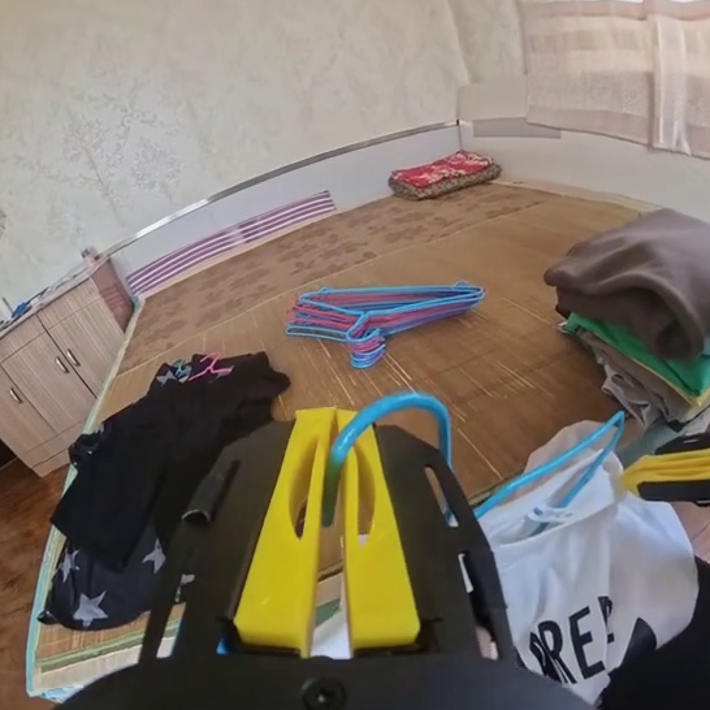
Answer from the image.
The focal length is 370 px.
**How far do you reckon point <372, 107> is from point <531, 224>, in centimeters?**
144.0 centimeters

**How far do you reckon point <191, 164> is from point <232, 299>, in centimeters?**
108.8 centimeters

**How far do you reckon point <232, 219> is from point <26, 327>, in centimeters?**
136.7 centimeters

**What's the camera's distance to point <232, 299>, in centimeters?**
154.1 centimeters

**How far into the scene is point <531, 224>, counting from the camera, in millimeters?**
1382 millimeters

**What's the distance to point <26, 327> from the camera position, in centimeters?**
152.3 centimeters

